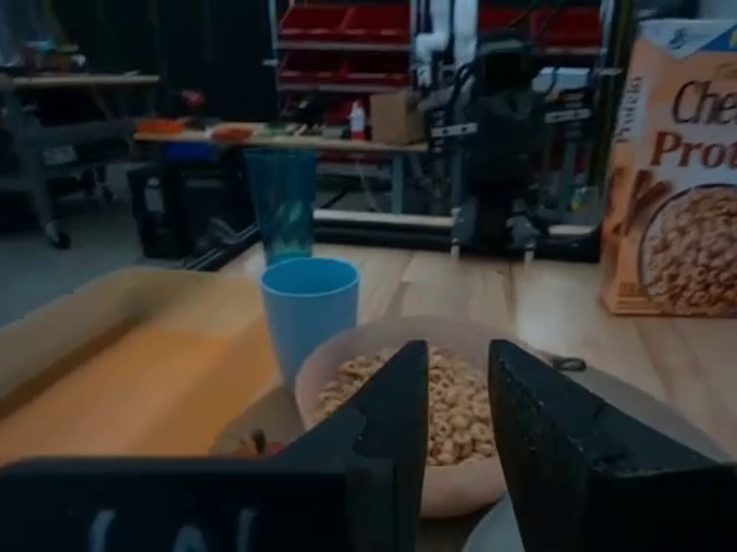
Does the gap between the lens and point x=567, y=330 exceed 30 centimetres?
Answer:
Yes
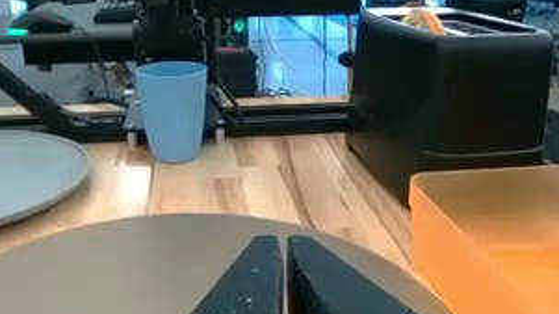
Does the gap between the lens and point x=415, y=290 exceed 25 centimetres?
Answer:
Yes
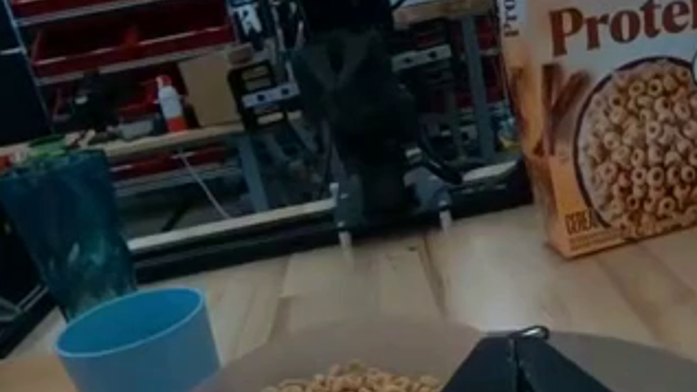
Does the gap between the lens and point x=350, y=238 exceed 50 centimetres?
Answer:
Yes
